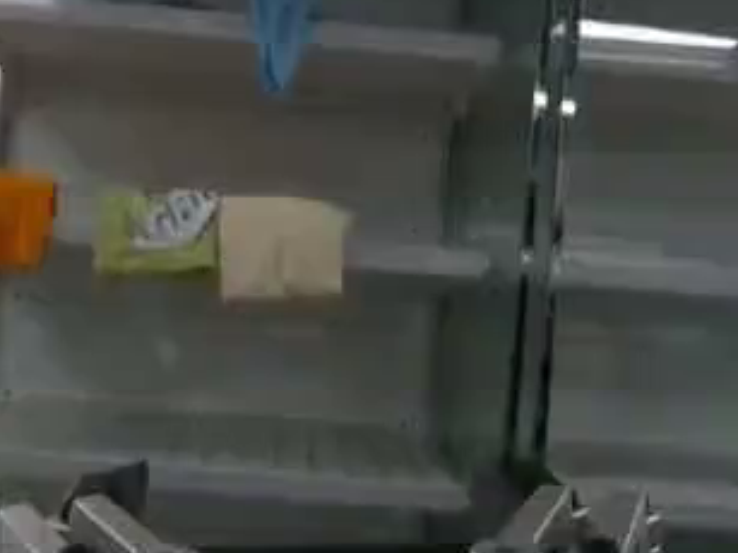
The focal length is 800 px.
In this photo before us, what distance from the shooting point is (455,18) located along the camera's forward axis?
65.31 inches

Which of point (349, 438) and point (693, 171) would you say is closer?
point (349, 438)

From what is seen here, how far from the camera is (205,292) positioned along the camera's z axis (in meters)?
1.557

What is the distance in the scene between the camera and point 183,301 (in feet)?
5.101

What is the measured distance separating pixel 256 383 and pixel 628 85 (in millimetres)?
860

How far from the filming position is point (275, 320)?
1.573 m

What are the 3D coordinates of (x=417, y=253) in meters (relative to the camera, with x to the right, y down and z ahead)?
(0.071, -0.034, 1.257)

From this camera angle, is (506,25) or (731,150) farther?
(731,150)

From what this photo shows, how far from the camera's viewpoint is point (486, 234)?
1330mm

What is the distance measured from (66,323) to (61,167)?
317mm

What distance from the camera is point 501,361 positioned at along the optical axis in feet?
3.972

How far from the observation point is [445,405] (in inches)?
60.84

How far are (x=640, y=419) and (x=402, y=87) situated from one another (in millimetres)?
795

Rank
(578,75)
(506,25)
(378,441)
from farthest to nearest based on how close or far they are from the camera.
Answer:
1. (378,441)
2. (506,25)
3. (578,75)

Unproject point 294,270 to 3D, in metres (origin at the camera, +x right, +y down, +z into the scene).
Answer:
(-0.116, -0.008, 1.209)

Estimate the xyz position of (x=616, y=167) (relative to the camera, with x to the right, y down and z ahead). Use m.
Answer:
(0.482, -0.213, 1.631)

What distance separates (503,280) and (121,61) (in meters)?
0.769

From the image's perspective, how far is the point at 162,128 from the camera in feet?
5.204

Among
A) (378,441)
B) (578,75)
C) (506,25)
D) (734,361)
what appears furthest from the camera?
(734,361)

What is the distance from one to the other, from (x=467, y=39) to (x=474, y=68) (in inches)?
2.27

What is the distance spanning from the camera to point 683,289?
1.272 metres

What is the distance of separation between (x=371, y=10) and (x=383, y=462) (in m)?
0.910
